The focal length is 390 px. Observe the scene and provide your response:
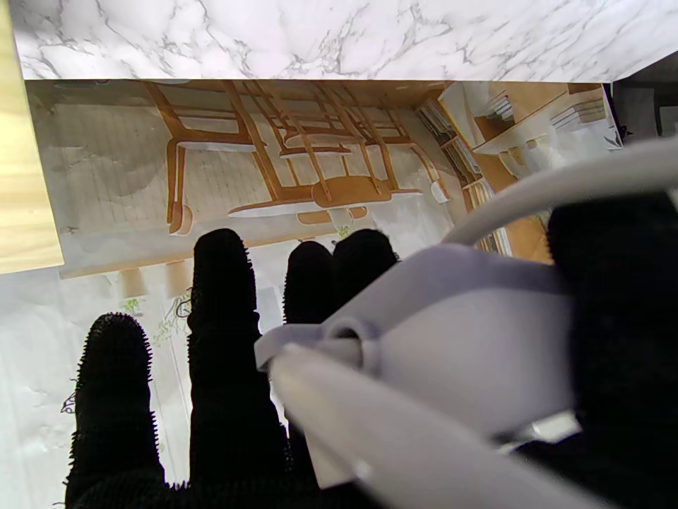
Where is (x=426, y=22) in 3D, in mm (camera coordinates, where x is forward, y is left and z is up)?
(406, -91, 241)

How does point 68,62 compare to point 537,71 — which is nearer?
point 68,62

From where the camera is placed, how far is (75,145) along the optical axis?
54.0 cm

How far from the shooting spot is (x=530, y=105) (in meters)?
1.136

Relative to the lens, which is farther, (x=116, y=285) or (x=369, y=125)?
(x=369, y=125)

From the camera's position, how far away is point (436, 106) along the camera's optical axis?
1025mm

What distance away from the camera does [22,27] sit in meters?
0.279

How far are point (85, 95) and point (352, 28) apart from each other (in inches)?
17.61

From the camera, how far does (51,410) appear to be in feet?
1.443

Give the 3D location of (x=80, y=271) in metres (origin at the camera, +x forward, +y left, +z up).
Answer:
(0.493, 0.338, -0.023)

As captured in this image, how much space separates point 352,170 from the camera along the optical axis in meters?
0.768

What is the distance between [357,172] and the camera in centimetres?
77.5

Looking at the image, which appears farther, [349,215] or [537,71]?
[349,215]

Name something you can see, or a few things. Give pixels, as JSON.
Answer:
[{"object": "power strip", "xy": [450, 340]}]

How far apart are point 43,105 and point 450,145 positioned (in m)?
0.831

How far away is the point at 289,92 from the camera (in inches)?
31.50

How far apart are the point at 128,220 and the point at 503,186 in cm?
87.5

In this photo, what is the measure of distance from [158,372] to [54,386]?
116 millimetres
